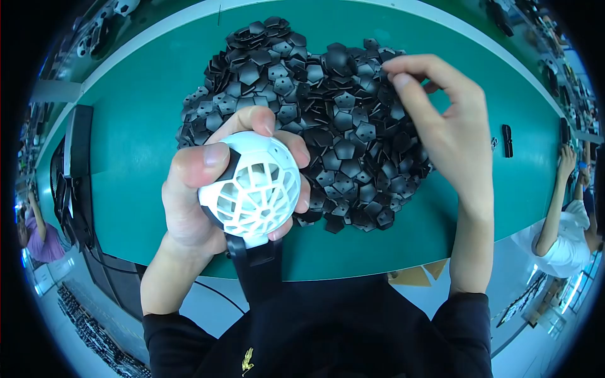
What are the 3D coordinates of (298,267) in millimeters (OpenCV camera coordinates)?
(-19, 86, 211)

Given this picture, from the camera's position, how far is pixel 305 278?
214mm

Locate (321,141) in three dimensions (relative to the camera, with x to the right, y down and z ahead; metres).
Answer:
(0.006, -0.045, 0.169)

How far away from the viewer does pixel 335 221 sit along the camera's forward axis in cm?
20.0

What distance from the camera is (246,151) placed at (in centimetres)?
8.8

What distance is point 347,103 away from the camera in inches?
6.44

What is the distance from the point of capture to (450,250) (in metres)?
0.21

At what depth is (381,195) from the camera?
7.23 inches

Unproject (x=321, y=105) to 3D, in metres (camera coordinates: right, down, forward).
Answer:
(0.006, -0.077, 0.160)

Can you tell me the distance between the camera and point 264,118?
0.10m

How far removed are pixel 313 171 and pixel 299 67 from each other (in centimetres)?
10.1

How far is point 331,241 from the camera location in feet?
0.68

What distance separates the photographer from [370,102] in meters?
0.17
